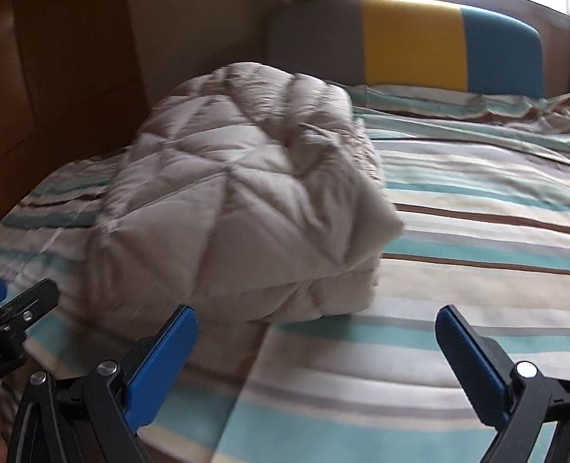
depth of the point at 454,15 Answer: 27 in or so.
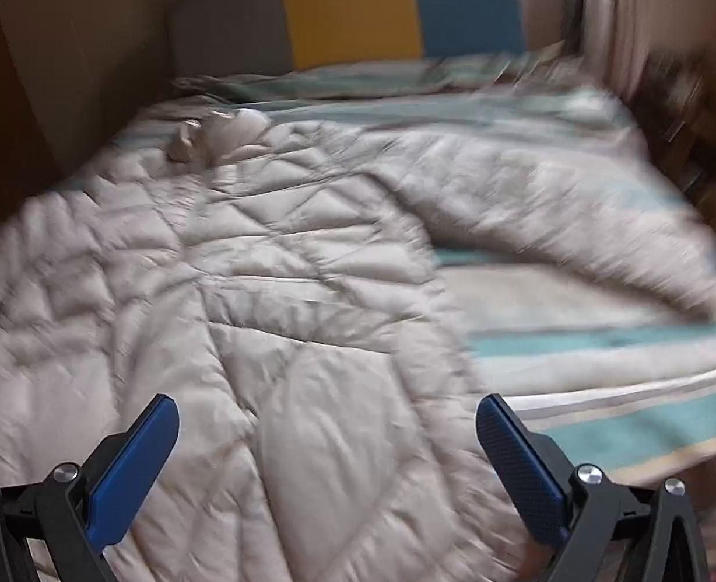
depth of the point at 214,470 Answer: 6 in or so.
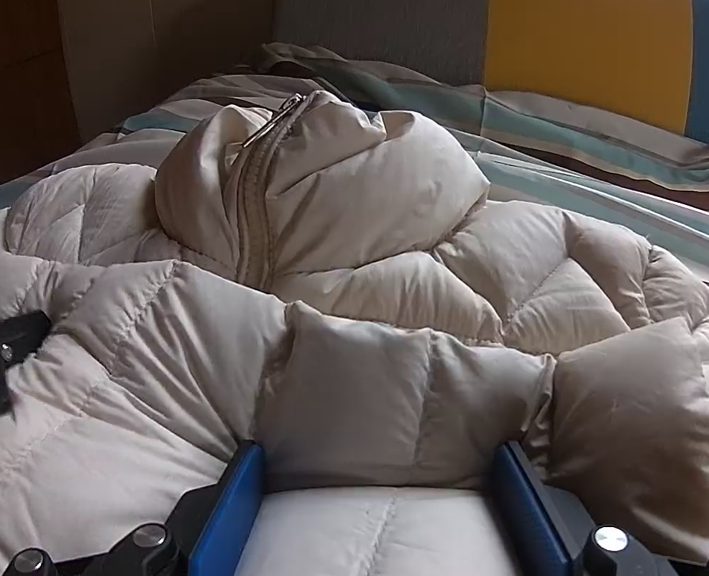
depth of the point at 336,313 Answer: 6 in or so.
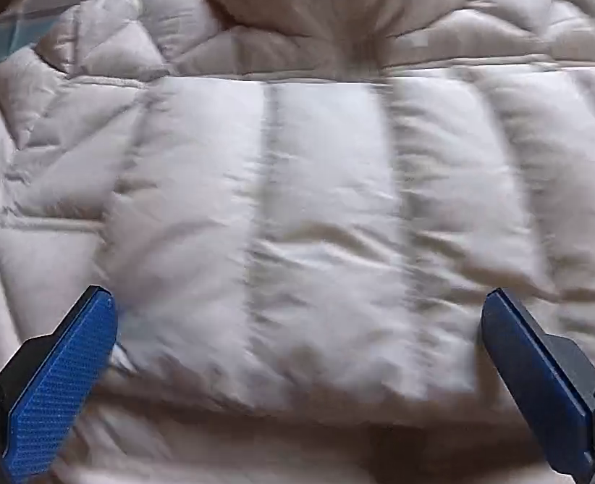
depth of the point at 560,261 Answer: 5 in or so.
